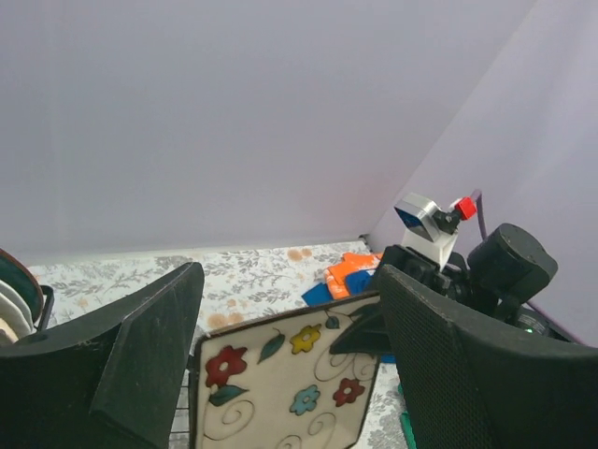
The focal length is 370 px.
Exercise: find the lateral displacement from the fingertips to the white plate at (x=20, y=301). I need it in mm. Left 236 mm
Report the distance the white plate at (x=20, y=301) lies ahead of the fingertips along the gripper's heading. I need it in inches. 2.7 in
